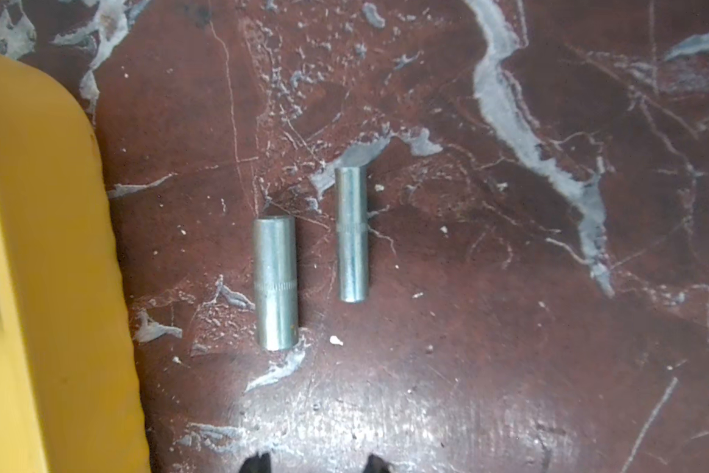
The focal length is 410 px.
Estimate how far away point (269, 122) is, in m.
0.165
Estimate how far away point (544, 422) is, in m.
0.156
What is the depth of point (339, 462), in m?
0.177
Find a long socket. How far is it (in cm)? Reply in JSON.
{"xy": [350, 176], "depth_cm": 15.0}
